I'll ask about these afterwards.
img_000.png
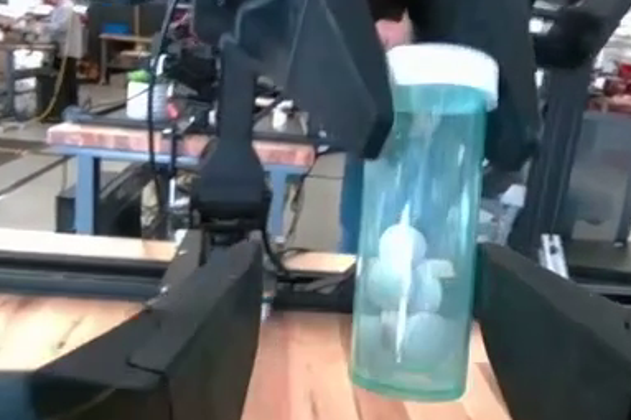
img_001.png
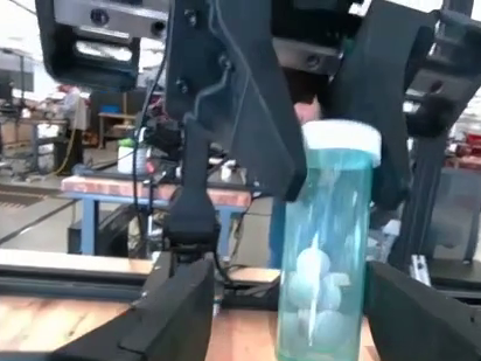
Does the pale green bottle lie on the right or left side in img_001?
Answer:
right
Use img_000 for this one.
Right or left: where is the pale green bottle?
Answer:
right
